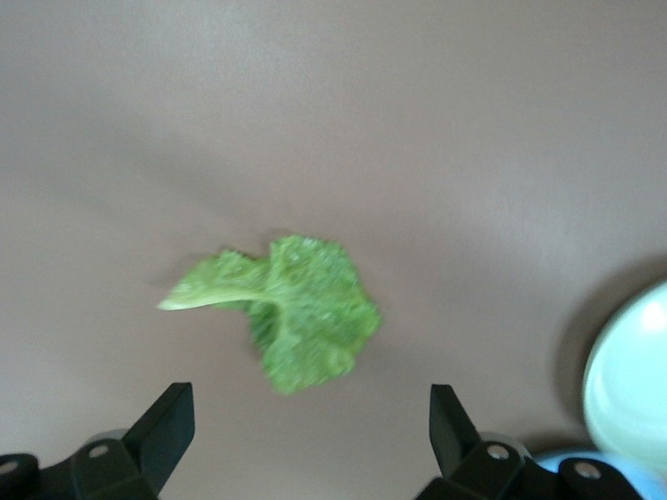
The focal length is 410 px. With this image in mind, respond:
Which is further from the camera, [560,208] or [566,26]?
[560,208]

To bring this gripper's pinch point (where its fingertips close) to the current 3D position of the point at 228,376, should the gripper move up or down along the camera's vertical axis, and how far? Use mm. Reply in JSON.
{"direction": "down", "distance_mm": 49}

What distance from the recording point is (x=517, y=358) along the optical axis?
362mm

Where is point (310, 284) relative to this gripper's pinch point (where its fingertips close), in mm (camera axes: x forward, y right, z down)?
(162, -11, -38)

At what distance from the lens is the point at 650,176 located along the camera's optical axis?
1.044 feet

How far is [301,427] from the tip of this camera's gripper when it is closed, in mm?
242

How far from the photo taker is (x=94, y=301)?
34.5 centimetres

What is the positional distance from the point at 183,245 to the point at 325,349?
14.5 centimetres

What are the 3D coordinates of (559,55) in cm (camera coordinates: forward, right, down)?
(29.3, 16.3, -14.6)

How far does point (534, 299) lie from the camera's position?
34.7 centimetres

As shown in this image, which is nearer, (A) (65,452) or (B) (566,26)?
(B) (566,26)

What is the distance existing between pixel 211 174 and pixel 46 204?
136 millimetres

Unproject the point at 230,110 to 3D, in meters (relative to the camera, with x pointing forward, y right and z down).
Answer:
(0.302, -0.079, -0.108)

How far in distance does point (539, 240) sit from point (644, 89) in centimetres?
13.2

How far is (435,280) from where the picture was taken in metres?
0.342

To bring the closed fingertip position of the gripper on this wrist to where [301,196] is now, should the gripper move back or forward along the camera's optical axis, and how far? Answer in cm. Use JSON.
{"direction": "forward", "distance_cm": 15.7}

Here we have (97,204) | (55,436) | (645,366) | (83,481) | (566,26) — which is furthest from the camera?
(55,436)

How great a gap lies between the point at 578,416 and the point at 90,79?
19.89 inches

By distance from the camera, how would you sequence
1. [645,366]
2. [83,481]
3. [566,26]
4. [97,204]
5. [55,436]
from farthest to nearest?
[55,436] → [645,366] → [97,204] → [566,26] → [83,481]

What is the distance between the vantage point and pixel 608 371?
1.166 feet

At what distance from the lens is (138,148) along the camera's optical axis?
1.013 feet

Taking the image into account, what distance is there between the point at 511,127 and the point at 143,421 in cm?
30.5

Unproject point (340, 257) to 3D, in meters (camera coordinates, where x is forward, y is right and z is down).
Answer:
(0.330, 0.003, 0.003)

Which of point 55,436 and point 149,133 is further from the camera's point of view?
point 55,436

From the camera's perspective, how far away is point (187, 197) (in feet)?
1.050

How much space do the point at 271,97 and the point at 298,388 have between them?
0.235m

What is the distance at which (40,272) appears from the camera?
33.6 cm
